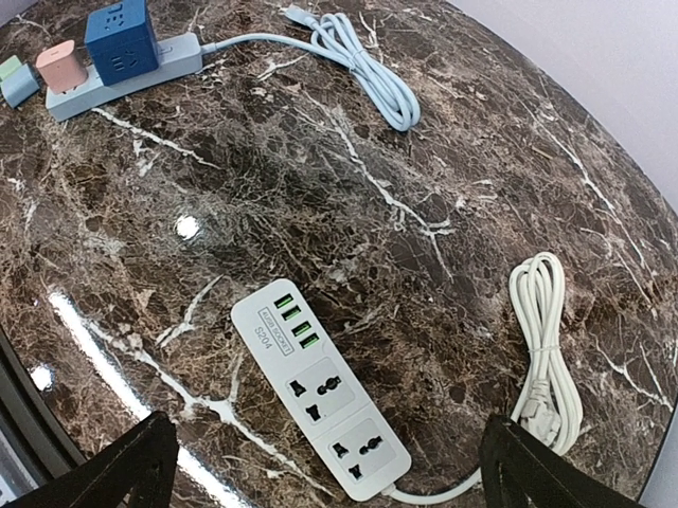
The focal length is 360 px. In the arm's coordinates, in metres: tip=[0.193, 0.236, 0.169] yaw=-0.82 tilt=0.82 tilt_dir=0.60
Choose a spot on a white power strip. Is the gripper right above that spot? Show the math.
White power strip: pixel (323, 396)
Going straight down, the gripper lands at: (298, 410)
Error right in the picture ≈ 0.016 m
Error up in the picture ≈ 0.010 m
Picture right, in the arm's axes = (cos(yaw), sin(yaw)) = (cos(-0.82), sin(-0.82)) = (0.682, -0.731)
Picture up, in the arm's axes = (-sin(yaw), cos(yaw)) = (0.731, 0.682)
Move = error right * picture right + error up * picture up = 0.016 * (0.682, -0.731) + 0.010 * (0.731, 0.682) = (0.018, -0.005) m
Target = tip + move = (0.193, 0.236) + (0.018, -0.005) = (0.211, 0.231) m
Length of the move = sqrt(0.018^2 + (-0.005)^2) = 0.019 m
Lined up (within 0.02 m)? 0.019 < 0.02, so yes
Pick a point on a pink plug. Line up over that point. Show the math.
Pink plug: pixel (59, 66)
Going straight down, the gripper lands at: (298, 410)
Error right in the picture ≈ -0.244 m
Error up in the picture ≈ 0.273 m
Picture right, in the arm's axes = (cos(yaw), sin(yaw)) = (cos(-0.82), sin(-0.82)) = (0.682, -0.731)
Picture up, in the arm's axes = (-sin(yaw), cos(yaw)) = (0.731, 0.682)
Move = error right * picture right + error up * picture up = -0.244 * (0.682, -0.731) + 0.273 * (0.731, 0.682) = (0.033, 0.365) m
Target = tip + move = (0.193, 0.236) + (0.033, 0.365) = (0.226, 0.601) m
Length of the move = sqrt(0.033^2 + 0.365^2) = 0.366 m
Already lined up (within 0.02 m)? 0.366 >= 0.02, so no
